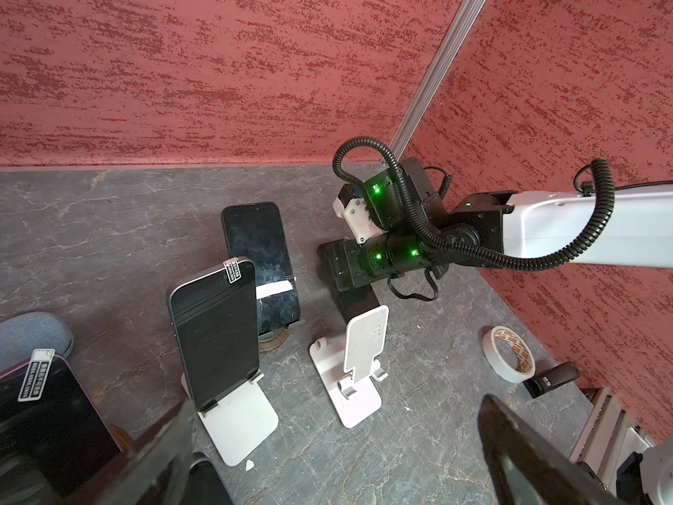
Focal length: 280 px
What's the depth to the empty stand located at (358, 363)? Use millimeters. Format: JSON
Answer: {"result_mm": 348}
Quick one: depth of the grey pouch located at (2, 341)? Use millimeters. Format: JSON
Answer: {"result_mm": 264}
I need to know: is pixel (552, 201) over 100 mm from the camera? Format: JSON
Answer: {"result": true}
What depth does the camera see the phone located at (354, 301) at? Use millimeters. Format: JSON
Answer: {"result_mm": 482}
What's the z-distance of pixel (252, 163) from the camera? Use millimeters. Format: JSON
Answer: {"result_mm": 651}
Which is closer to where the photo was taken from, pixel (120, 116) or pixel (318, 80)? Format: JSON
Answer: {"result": "pixel (120, 116)"}
